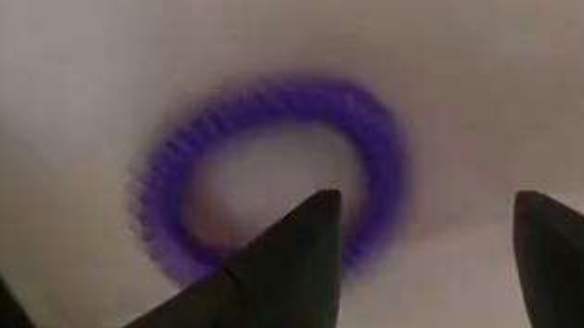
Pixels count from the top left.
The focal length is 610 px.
Estimate, in the real 3D scene, the distance from the point at (51,82) to the point at (6,271). Roughly is fine. Write numbers in words. five centimetres
depth from camera for the point at (362,200)
Roughly is fine. Write numbers in words. twelve centimetres
How much more distant from the viewpoint is the point at (6,271) than the point at (558,159)? Roughly is fine. Write numbers in words. three centimetres
